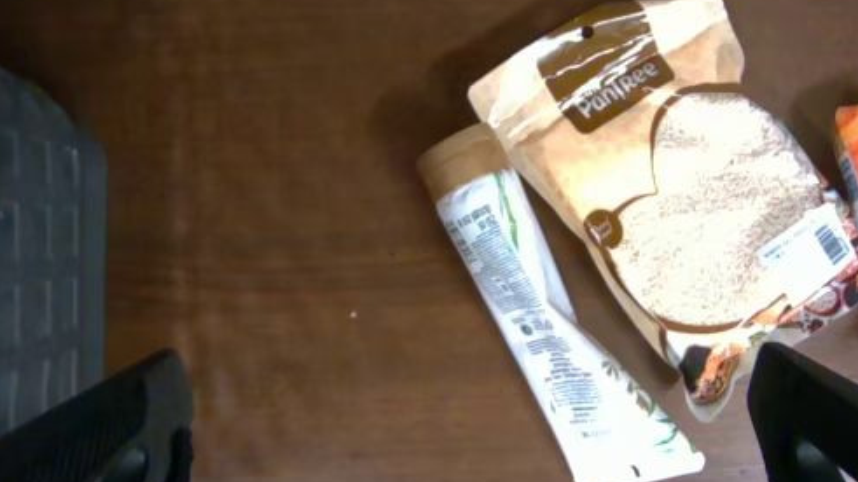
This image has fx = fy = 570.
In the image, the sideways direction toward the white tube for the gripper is right.
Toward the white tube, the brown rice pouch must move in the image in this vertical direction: down.
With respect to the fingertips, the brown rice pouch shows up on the right side of the frame.
